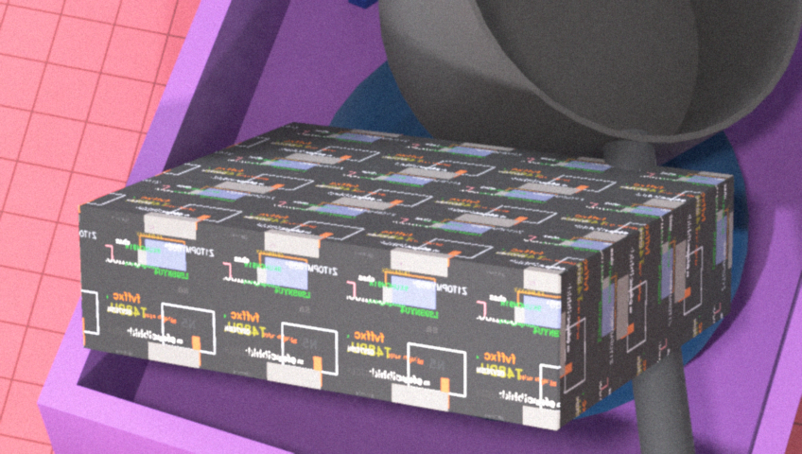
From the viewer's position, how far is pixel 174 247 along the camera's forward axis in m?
1.102

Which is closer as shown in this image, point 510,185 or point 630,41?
point 510,185

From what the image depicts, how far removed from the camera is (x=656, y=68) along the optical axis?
4.265ft

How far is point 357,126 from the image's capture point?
4.283 feet

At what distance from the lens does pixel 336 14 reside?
4.428ft

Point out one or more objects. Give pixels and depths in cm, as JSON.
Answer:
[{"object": "box", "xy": [409, 270], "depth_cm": 105.0}]

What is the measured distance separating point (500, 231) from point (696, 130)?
8.25 inches

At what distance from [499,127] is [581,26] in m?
0.107

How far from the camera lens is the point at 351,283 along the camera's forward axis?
1.065 metres

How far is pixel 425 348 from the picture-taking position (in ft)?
3.462

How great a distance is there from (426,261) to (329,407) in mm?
236

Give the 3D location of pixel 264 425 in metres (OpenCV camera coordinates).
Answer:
(-0.063, 0.091, 1.263)

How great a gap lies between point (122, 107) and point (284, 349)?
282 mm

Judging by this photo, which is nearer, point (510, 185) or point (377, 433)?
point (510, 185)

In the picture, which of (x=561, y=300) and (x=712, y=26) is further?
(x=712, y=26)

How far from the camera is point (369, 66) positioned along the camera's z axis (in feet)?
4.390

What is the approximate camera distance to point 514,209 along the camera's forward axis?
43.70 inches

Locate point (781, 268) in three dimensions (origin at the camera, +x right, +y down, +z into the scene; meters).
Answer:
(0.179, 0.019, 1.295)
